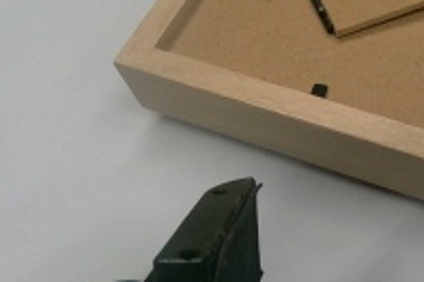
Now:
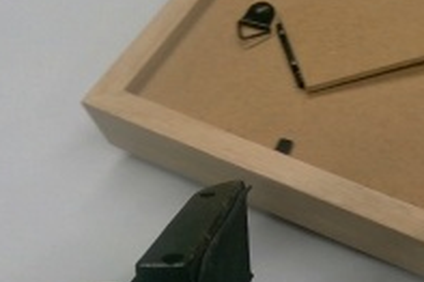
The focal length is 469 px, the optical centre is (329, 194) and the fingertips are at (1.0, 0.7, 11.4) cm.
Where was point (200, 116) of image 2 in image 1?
[233, 67]
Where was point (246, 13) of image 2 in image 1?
out of view
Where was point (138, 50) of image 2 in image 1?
[164, 7]
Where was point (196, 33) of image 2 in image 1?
out of view
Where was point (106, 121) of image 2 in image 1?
[138, 81]
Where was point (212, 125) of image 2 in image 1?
[245, 75]
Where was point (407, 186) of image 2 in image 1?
out of view
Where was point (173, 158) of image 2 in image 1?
[207, 113]
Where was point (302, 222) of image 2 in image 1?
[337, 168]
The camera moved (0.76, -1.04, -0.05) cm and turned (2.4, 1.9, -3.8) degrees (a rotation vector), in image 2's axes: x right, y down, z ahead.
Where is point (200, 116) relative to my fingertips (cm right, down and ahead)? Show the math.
Match in image 1: (233, 67)
Lens distortion: small
With the camera's turn undone = (233, 67) rotated by (-2.4, -1.9, 3.8) degrees = (226, 80)
Parallax in y = 80 − 116 = -36 px
Pixels from centre = 80 − 194 = -114 px
Depth = (focal length × move down − pixels from centre × move ahead) / parallax = (469 × (-1.04) − (-114) × (-0.05)) / (-36) = (-487.76 − 5.7) / (-36) = -493.46 / (-36) = 13.7 cm
Right of the camera = (x − centre x) × depth / focal length = (200 − 329) × 13.7 / 469 = -3.8 cm
Down from the camera = (y − centre y) × depth / focal length = (116 − 194) × 13.7 / 469 = -2.3 cm
Offset = (right, down, depth) − fingertips = (-3.8, -2.3, 13.7) − (1.0, 0.7, 11.4) = (-4.8, -3.0, 2.3) cm
Would the fingertips close on that exact spot? no
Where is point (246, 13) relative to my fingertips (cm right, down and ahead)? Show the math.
Match in image 1: out of view, so can't triangulate
Depth by eye ≈ 16.1 cm
Right of the camera = (x − centre x) × depth / focal length = (246 − 329) × 16.1 / 469 = -2.8 cm
Down from the camera = (y − centre y) × depth / focal length = (13 − 194) × 16.1 / 469 = -6.2 cm
Offset = (right, down, depth) − fingertips = (-2.8, -6.2, 16.1) − (1.0, 0.7, 11.4) = (-3.8, -6.9, 4.7) cm
Would the fingertips close on that exact spot? no
